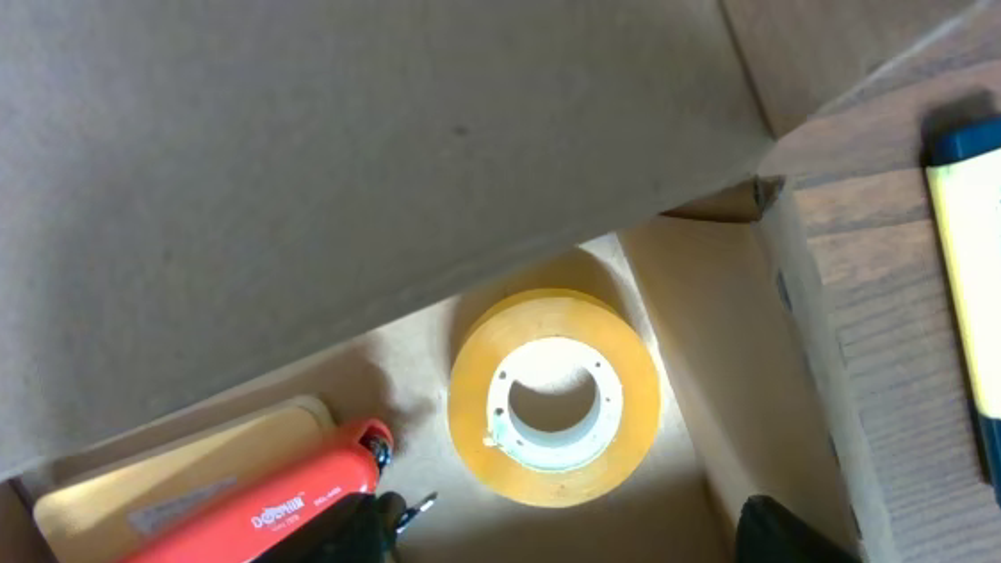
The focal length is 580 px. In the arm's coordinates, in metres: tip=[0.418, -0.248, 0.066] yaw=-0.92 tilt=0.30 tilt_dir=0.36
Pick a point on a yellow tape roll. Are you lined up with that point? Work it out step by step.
Yellow tape roll: at (544, 469)
Going straight down, the gripper lands at: (530, 408)
Offset right in the picture ≈ 0.003 m
Offset up in the picture ≈ -0.015 m
Picture right, in the arm's axes = (cos(yaw), sin(yaw)) = (cos(-0.92), sin(-0.92)) = (0.606, -0.796)
Picture up, in the arm's axes = (-sin(yaw), cos(yaw)) = (0.796, 0.606)
Move = offset right × picture right + offset up × picture up = 0.003 × (0.606, -0.796) + (-0.015) × (0.796, 0.606) = (-0.010, -0.011) m
Target = tip + move = (0.418, -0.248) + (-0.010, -0.011) = (0.408, -0.259) m
Length of the move = √((-0.010)² + (-0.011)²) = 0.015 m
Lined up (within 0.02 m)? 0.015 < 0.02, so yes
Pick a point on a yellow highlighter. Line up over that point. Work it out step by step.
Yellow highlighter: at (984, 171)
Going straight down, the gripper lands at: (530, 408)
Offset right in the picture ≈ 0.116 m
Offset up in the picture ≈ 0.064 m
Picture right, in the arm's axes = (cos(yaw), sin(yaw)) = (cos(-0.92), sin(-0.92)) = (0.606, -0.796)
Picture up, in the arm's axes = (-sin(yaw), cos(yaw)) = (0.796, 0.606)
Move = offset right × picture right + offset up × picture up = 0.116 × (0.606, -0.796) + 0.064 × (0.796, 0.606) = (0.121, -0.054) m
Target = tip + move = (0.418, -0.248) + (0.121, -0.054) = (0.539, -0.302) m
Length of the move = √(0.121² + (-0.054)²) = 0.133 m
Lined up before moving (within 0.02 m)? 0.133 ≥ 0.02, so no
